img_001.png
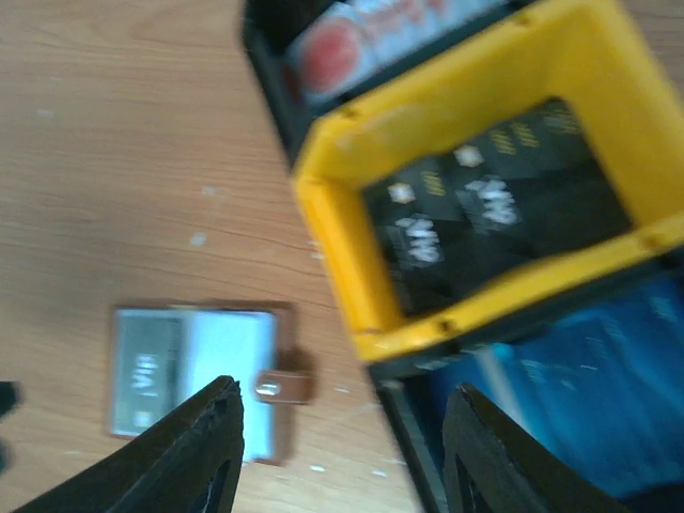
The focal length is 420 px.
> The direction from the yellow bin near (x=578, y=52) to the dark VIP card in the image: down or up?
Down.
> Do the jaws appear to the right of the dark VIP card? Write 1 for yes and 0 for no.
0
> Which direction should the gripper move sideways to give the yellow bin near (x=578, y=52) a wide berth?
Left.
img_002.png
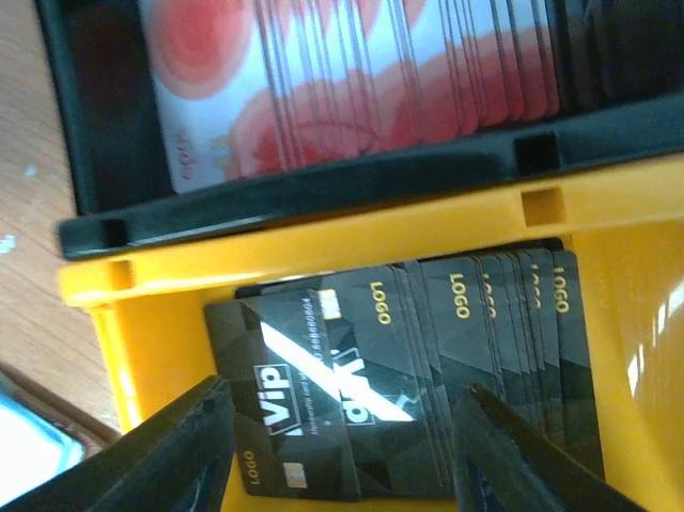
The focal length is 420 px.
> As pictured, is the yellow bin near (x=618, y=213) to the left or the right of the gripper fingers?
Right.
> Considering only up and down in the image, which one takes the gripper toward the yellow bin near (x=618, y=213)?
Up.
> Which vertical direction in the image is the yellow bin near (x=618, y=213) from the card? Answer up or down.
Up.
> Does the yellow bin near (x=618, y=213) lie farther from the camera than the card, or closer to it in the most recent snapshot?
Closer.
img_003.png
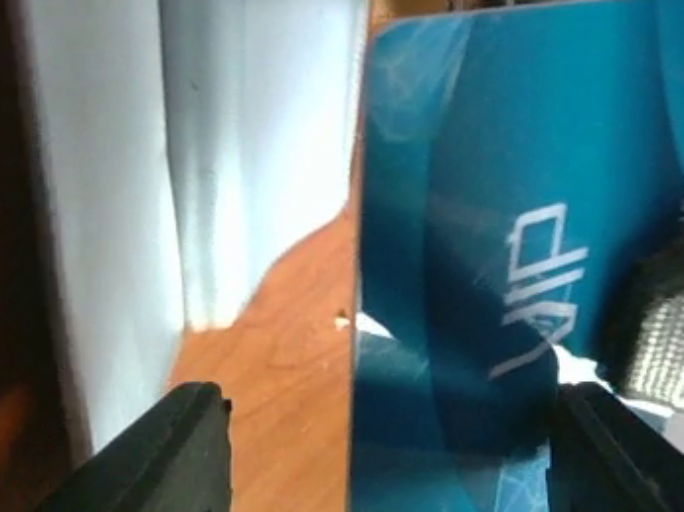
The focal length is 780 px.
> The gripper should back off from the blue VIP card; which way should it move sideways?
Left.
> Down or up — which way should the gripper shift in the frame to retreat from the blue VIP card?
Down.
